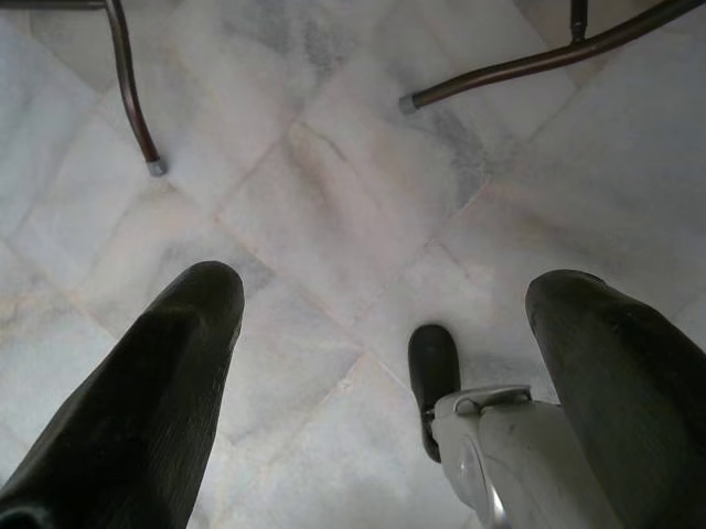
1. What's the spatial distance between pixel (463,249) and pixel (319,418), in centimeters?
31.8
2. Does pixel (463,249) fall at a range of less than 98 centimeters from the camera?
Yes.
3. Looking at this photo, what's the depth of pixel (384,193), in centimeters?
65.4
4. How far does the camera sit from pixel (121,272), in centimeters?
68.8
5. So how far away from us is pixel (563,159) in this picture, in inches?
25.0
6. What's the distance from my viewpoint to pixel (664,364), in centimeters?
6.5
